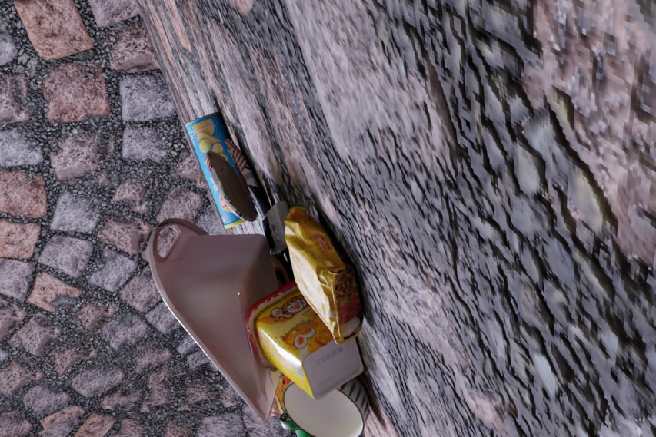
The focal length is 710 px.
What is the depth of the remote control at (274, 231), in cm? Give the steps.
Opposite edges: (278, 201), (274, 254)
Physical span across the view ≈ 7.6 cm
Apparent span = √((278 - 274)² + (254 - 201)²) = 53 px
Depth = focal length · physical span / apparent span = 710 · 7.6 / 53 = 101.8 cm
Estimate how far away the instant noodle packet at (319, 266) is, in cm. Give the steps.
Opposite edges: (284, 219), (359, 329)
Physical span across the view ≈ 14.2 cm
Apparent span = √((359 - 284)² + (329 - 219)²) = 133 px
Depth = focal length · physical span / apparent span = 710 · 14.2 / 133 = 75.8 cm
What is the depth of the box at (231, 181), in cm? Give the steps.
Opposite edges: (212, 150), (250, 221)
Physical span across the view ≈ 13.6 cm
Apparent span = √((250 - 212)² + (221 - 150)²) = 81 px
Depth = focal length · physical span / apparent span = 710 · 13.6 / 81 = 119.2 cm
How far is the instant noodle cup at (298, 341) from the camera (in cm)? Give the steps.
Opposite edges: (255, 302), (343, 384)
Physical span across the view ≈ 15.1 cm
Apparent span = √((343 - 255)² + (384 - 302)²) = 120 px
Depth = focal length · physical span / apparent span = 710 · 15.1 / 120 = 89.3 cm
